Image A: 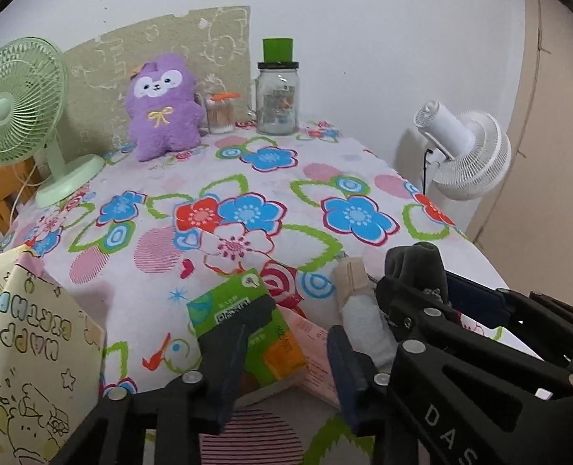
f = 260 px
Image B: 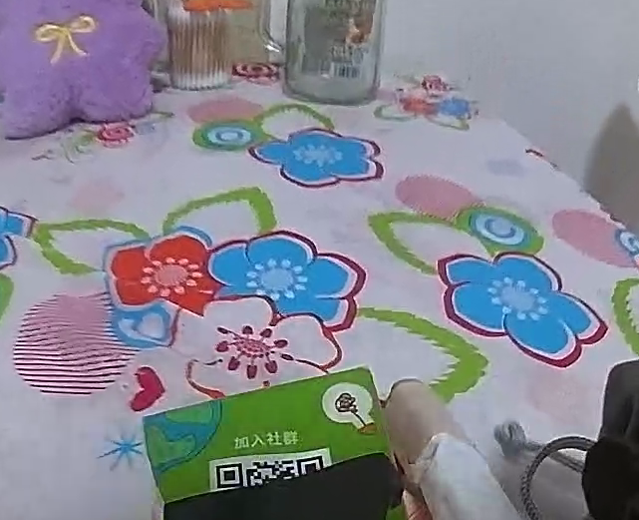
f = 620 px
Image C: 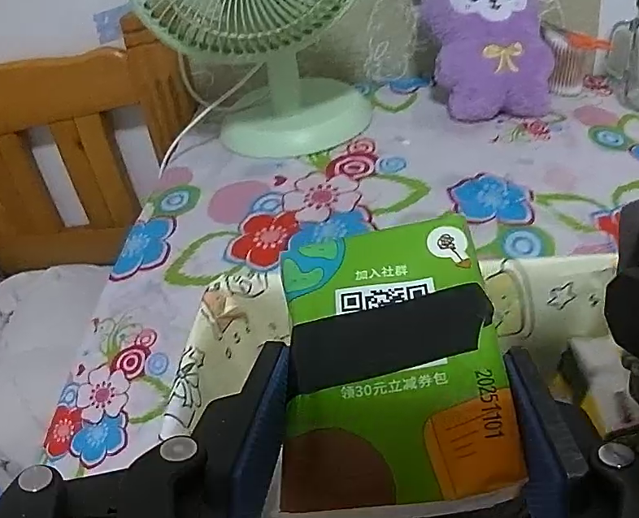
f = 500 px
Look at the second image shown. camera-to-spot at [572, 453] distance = 207 millimeters
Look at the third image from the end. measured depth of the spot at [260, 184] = 308 millimeters
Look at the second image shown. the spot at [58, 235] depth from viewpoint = 308 millimeters
